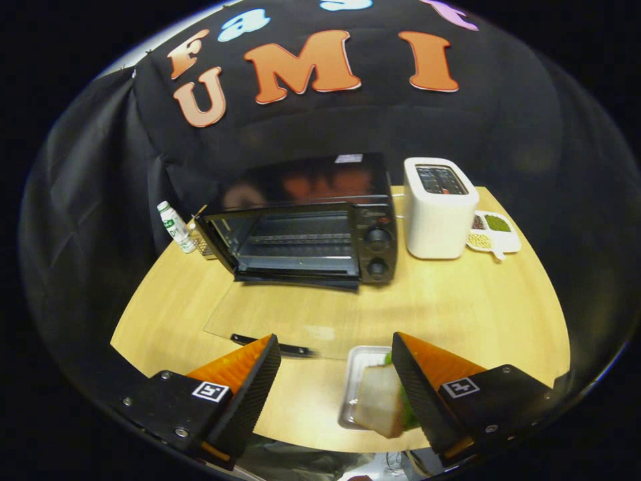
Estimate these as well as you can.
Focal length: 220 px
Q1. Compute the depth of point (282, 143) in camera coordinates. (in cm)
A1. 68.7 centimetres.

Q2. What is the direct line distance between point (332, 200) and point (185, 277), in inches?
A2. 18.1 inches.

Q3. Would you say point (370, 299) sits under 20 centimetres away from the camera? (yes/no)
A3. No.

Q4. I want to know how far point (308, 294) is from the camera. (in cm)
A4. 38.7 centimetres.

